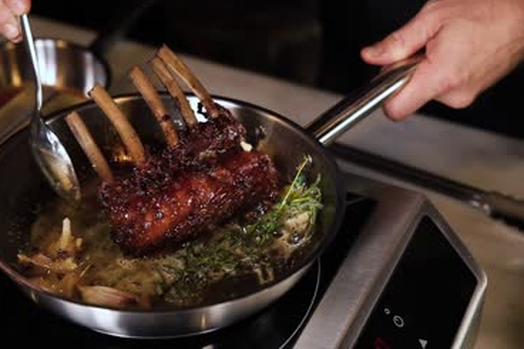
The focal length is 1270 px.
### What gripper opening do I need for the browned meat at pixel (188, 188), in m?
Approx. 0.068 m.

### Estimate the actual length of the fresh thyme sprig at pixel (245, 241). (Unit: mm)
Approx. 140 mm.

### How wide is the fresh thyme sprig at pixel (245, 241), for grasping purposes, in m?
Approx. 0.045 m.

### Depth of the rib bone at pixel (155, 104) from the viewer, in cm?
Approx. 97.8 cm.

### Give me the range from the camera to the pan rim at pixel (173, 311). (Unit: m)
Approx. 0.834 m.

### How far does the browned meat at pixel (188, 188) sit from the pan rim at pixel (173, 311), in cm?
Approx. 13.3 cm.

